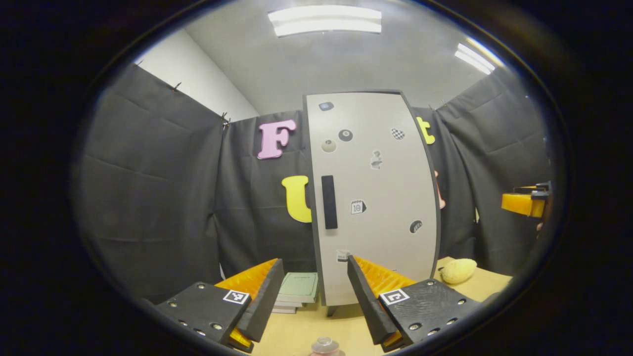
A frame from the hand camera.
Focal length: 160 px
the spot at (336, 80) depth from viewpoint (cm):
197.2
the spot at (237, 80) depth value (cm):
173.6
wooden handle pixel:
Not in this picture
dark vertical handle (x, y):
(329, 201)
